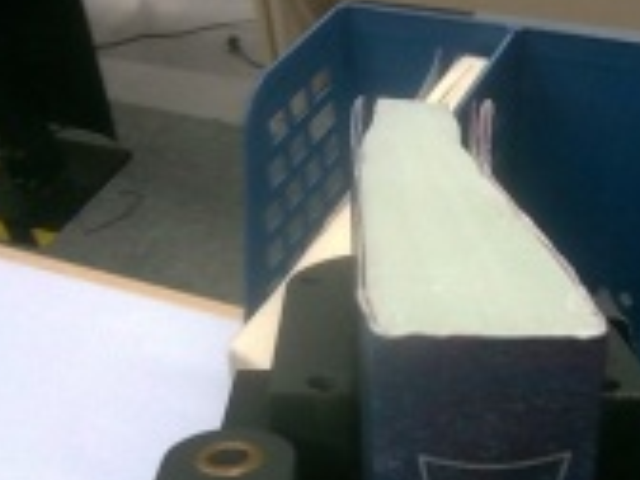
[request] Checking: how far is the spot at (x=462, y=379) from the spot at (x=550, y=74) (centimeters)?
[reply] 30.7 centimeters.
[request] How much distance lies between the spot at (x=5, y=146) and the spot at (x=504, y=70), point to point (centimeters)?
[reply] 168.0 centimeters.
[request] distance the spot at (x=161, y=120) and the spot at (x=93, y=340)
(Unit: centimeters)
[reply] 150.0 centimeters.
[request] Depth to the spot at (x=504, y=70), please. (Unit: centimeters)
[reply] 33.8 centimeters.
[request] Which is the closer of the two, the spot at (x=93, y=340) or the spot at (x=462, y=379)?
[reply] The spot at (x=462, y=379).
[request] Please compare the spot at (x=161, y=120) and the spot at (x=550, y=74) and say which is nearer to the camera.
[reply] The spot at (x=550, y=74).
